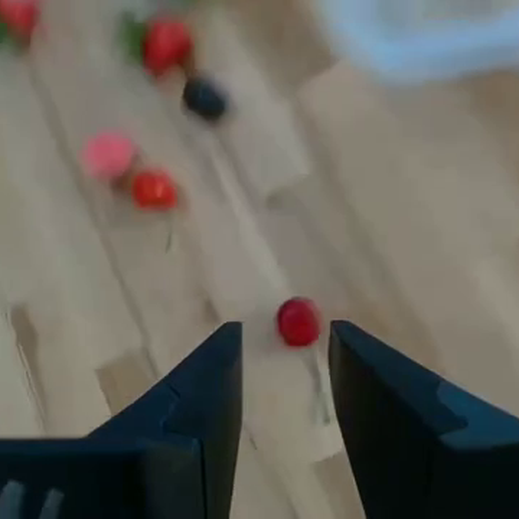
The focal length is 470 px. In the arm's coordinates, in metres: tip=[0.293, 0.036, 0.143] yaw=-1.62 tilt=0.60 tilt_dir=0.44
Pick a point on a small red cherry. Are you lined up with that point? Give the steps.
Small red cherry: at (297, 320)
Where the gripper would land if it went straight down: (350, 341)
Offset right in the image ≈ -0.027 m
Offset up in the image ≈ 0.011 m
Image right, in the arm's axes = (cos(yaw), sin(yaw)) = (cos(-1.62), sin(-1.62)) = (-0.049, -0.999)
Image up, in the arm's axes = (-sin(yaw), cos(yaw)) = (0.999, -0.049)
Move = offset right · image right + offset up · image up = -0.027 · (-0.049, -0.999) + 0.011 · (0.999, -0.049) = (0.012, 0.026) m
New position = tip + move = (0.293, 0.036) + (0.012, 0.026) = (0.305, 0.062) m
Distance to move = √(0.012² + 0.026²) = 0.029 m
Lined up (within 0.02 m)? 0.029 ≥ 0.02, so no
